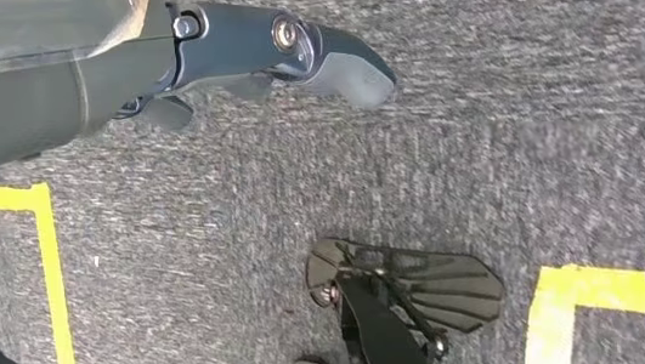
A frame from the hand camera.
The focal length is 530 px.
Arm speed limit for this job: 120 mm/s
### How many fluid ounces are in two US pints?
There are 32 US fluid ounces in two US pints.

### Compute the depth of the carpet at (533, 109) in camera coordinates. Report lengths in centimetres.
43.8

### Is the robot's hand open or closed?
It looks open

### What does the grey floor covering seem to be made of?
Carpet-like woven fibre

### Depth to the spot at (468, 317), please. Report lengths in centimetres.
47.9

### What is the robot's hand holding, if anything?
It doesn't appear to be holding anything.

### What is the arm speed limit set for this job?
The arm speed limit is 120 mm/s.

